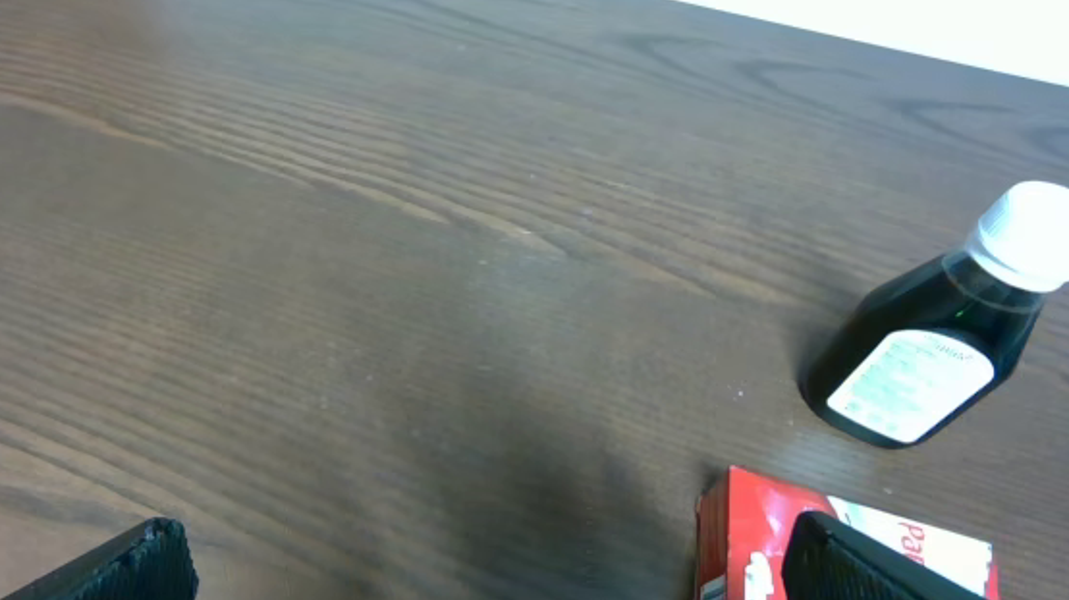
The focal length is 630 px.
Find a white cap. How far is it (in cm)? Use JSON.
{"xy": [1029, 238], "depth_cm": 18.8}
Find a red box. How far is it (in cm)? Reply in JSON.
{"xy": [749, 508], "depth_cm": 20.5}
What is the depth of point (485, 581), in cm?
21.0
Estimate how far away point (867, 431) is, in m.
0.255
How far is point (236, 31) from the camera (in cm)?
42.5
